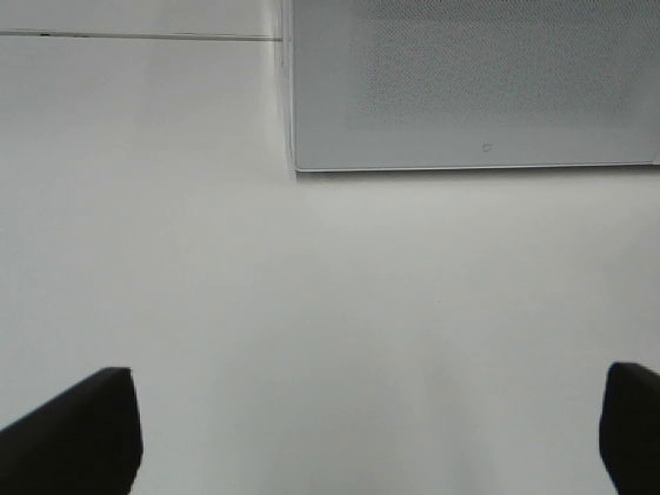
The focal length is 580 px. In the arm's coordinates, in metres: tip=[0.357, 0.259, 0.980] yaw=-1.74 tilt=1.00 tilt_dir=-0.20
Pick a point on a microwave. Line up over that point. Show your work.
Microwave: at (494, 82)
Where the gripper would land: below the picture
Error right in the picture ≈ 0.108 m
Error up in the picture ≈ 0.342 m
Picture right, in the arm's axes = (cos(yaw), sin(yaw)) = (cos(-1.74), sin(-1.74)) = (-0.168, -0.986)
Picture up, in the arm's axes = (-sin(yaw), cos(yaw)) = (0.986, -0.168)
Move = error right × picture right + error up × picture up = 0.108 × (-0.168, -0.986) + 0.342 × (0.986, -0.168) = (0.319, -0.164) m
New position = tip + move = (0.357, 0.259) + (0.319, -0.164) = (0.676, 0.095) m
Distance to move = √(0.319² + (-0.164)²) = 0.359 m
Lined up to begin with (within 0.02 m)? 0.359 ≥ 0.02, so no
